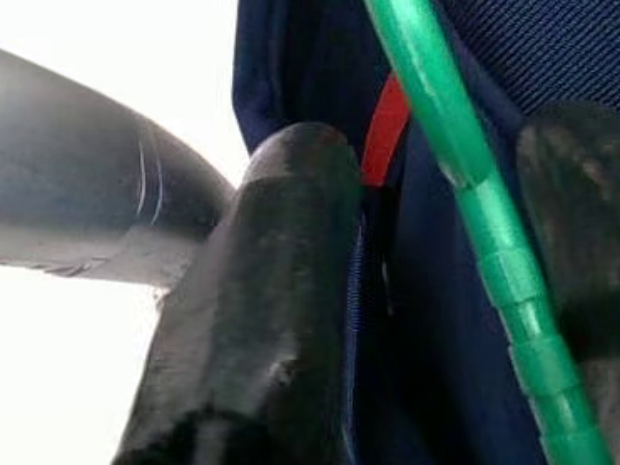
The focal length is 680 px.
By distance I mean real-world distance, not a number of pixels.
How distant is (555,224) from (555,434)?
0.024 meters

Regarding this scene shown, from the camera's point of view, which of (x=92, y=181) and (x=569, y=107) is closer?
(x=569, y=107)

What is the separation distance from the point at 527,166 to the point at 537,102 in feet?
0.101

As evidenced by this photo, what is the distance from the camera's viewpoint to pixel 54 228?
28.2cm

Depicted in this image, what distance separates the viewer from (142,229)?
32.4 cm

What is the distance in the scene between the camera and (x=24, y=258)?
0.293 m

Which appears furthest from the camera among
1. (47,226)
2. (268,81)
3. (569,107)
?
(47,226)

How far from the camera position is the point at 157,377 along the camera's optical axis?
0.066 m

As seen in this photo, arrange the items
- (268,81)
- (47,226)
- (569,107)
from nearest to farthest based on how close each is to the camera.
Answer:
(569,107) < (268,81) < (47,226)

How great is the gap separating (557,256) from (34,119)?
23.6cm

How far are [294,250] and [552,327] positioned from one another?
3.2 centimetres

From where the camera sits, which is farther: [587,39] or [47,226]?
[47,226]

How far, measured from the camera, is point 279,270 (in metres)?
0.064

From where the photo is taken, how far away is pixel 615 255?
64mm

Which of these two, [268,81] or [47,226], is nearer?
[268,81]

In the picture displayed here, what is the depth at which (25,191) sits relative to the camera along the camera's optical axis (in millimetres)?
264

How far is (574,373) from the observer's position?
0.243 ft

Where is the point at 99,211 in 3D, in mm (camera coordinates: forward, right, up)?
(296, -89, 9)

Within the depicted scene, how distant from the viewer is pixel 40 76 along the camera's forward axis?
0.279 metres

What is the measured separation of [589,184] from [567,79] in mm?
41

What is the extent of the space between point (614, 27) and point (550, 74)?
0.012m

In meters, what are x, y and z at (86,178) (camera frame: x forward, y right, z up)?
(0.286, -0.092, 0.023)

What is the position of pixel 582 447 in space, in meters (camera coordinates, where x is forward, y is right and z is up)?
(0.072, 0.030, -0.023)
